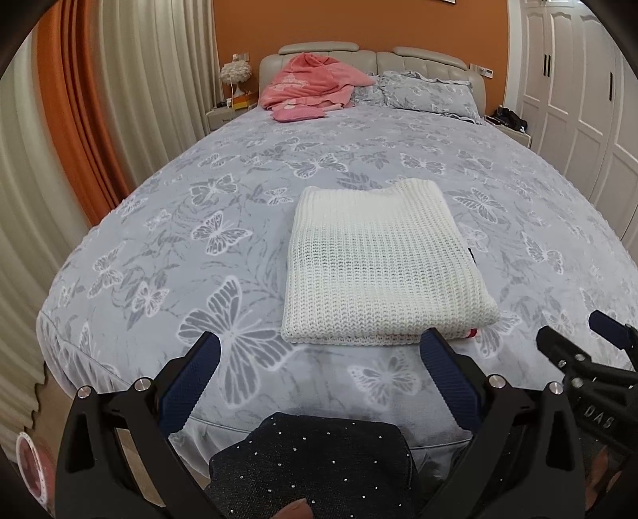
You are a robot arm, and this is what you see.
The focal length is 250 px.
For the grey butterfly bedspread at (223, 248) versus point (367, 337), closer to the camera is point (367, 337).
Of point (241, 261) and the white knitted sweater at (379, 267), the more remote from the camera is point (241, 261).
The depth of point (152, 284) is 12 inches.
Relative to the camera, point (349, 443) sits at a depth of 6 inches.
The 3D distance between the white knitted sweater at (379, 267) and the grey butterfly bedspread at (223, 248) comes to 9 inches.
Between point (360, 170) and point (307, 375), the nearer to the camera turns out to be point (307, 375).
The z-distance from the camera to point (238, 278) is 13 inches.
